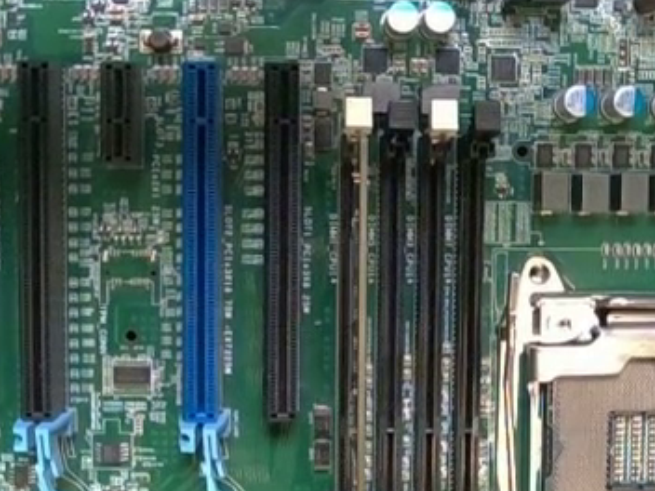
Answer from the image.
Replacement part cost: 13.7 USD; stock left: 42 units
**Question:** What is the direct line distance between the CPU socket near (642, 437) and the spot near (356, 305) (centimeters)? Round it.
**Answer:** 9 cm

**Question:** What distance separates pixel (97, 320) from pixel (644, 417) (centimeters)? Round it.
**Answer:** 15 cm

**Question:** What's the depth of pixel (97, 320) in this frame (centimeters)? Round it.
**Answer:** 19 cm

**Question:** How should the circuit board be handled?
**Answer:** Hold it by its edges and ground yourself first to avoid static damage.

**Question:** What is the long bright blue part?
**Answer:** A PCIe expansion slot

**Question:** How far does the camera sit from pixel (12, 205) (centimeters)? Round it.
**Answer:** 19 cm

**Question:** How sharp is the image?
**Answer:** It is somewhat soft, so the small printed text is hard to read.

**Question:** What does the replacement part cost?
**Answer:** 13.7 USD

